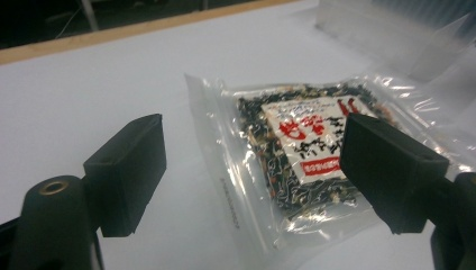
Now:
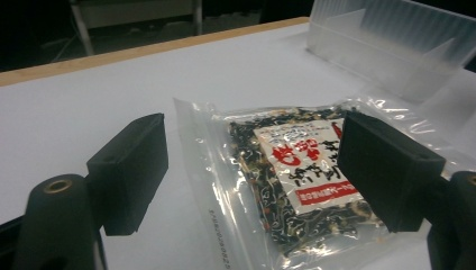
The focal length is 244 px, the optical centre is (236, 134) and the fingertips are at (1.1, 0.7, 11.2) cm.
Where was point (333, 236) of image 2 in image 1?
[334, 204]
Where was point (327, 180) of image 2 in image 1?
[330, 154]
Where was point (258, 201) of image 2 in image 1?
[265, 172]
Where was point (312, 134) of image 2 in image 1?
[318, 110]
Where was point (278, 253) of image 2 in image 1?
[282, 217]
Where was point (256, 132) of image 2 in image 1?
[264, 107]
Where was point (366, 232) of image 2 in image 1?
[364, 201]
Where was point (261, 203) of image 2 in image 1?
[267, 173]
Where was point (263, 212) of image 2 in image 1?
[269, 181]
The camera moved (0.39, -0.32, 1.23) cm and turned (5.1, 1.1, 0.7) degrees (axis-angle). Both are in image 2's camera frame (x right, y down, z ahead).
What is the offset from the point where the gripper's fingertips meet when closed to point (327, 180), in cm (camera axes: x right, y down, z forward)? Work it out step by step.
In image 1: (330, 154)
Lens distortion: small
Corrected for the turn = (330, 154) rotated by (-5.1, -1.1, -0.7) degrees = (326, 175)
Shift in y = 175 − 180 = -5 px, too small to triangulate
Depth by eye ≈ 20.5 cm
Right of the camera = (x − centre x) × depth / focal length = (327 − 236) × 20.5 / 244 = 7.6 cm
Down from the camera = (y − centre y) × depth / focal length = (180 − 134) × 20.5 / 244 = 3.9 cm
Offset = (right, down, depth) − fingertips = (7.6, 3.9, 20.5) − (1.1, 0.7, 11.2) = (6.5, 3.2, 9.3) cm
If I closed now, would that point be between the fingertips? no
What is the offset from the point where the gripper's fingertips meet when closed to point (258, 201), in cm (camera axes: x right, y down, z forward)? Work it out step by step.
In image 1: (265, 172)
Lens distortion: small
Corrected for the turn = (265, 172) rotated by (-5.1, -1.1, -0.7) degrees = (261, 194)
Shift in y = 194 − 201 = -7 px, too small to triangulate
Depth by eye ≈ 19.4 cm
Right of the camera = (x − centre x) × depth / focal length = (258 − 236) × 19.4 / 244 = 1.7 cm
Down from the camera = (y − centre y) × depth / focal length = (201 − 134) × 19.4 / 244 = 5.3 cm
Offset = (right, down, depth) − fingertips = (1.7, 5.3, 19.4) − (1.1, 0.7, 11.2) = (0.6, 4.6, 8.2) cm
If I closed now, would that point be between the fingertips? no
